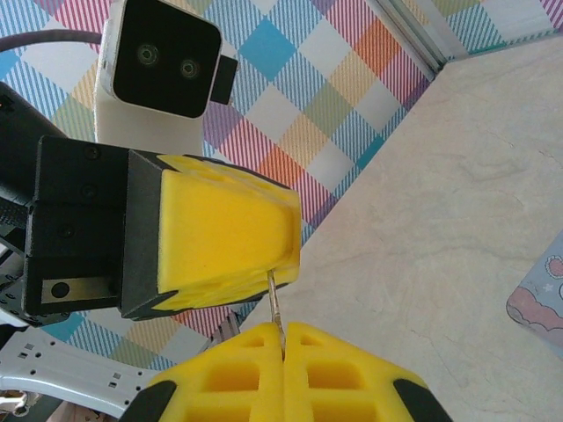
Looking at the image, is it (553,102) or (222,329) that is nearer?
(553,102)

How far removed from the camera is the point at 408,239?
1.628 feet

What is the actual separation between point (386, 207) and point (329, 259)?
0.135 m

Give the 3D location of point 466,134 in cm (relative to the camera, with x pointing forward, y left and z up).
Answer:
(53.5, -29.5, 12.0)

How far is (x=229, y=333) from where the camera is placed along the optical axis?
2.409 feet

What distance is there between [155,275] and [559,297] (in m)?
0.273

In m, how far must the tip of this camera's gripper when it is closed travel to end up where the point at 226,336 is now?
0.693

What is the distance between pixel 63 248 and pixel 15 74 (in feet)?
2.069

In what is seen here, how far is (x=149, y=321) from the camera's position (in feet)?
2.440

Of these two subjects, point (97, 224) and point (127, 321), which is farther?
point (127, 321)

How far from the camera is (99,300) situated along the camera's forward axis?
0.140 meters

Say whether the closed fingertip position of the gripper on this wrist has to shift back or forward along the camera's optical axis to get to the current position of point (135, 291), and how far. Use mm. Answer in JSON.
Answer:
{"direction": "forward", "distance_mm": 18}

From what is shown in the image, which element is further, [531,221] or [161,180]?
[531,221]

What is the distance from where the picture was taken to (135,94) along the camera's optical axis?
0.487 ft

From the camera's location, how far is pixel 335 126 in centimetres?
76.7

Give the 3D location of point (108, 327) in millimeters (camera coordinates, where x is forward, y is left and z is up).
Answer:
(719, 354, -242)

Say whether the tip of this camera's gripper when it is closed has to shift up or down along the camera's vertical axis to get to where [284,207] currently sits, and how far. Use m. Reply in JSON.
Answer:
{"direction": "up", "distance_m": 0.036}

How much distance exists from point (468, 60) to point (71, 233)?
0.765 meters

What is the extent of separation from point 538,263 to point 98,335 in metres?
0.763

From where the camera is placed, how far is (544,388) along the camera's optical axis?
10.85 inches

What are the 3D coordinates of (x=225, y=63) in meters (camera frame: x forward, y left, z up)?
(0.165, 0.025, 0.071)

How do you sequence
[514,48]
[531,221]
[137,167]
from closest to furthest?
[137,167]
[531,221]
[514,48]

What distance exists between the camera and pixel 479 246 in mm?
398

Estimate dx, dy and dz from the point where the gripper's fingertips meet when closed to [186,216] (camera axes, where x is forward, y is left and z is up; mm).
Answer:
(0, 26, 34)

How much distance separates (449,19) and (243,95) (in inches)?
17.03

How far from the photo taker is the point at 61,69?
596 mm

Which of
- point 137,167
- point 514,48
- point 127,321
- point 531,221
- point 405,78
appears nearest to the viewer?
point 137,167
